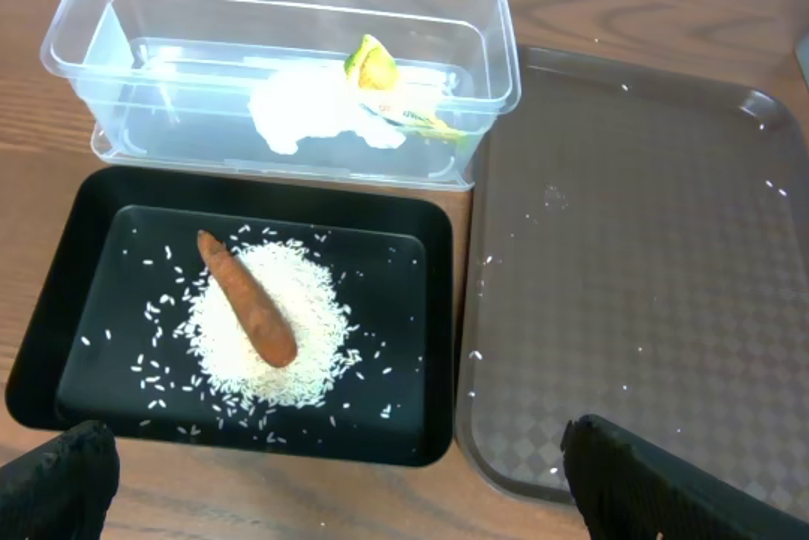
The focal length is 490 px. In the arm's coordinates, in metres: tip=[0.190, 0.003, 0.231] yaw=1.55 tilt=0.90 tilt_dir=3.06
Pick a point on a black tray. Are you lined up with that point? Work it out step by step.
Black tray: at (143, 210)
Spot straight below the gripper: (305, 481)
Error right in the image ≈ -0.136 m
Error up in the image ≈ 0.195 m
Image right, in the arm's axes = (cos(yaw), sin(yaw)) = (cos(1.55), sin(1.55)) = (0.021, 1.000)
Image up, in the arm's axes = (-sin(yaw), cos(yaw)) = (-1.000, 0.021)
Move = error right × image right + error up × image up = -0.136 × (0.021, 1.000) + 0.195 × (-1.000, 0.021) = (-0.198, -0.132) m
Goal = tip + move = (0.190, 0.003) + (-0.198, -0.132) = (-0.008, -0.129) m
Length of the move = √((-0.198)² + (-0.132)²) = 0.238 m
Lined up (within 0.02 m)? 0.238 ≥ 0.02, so no
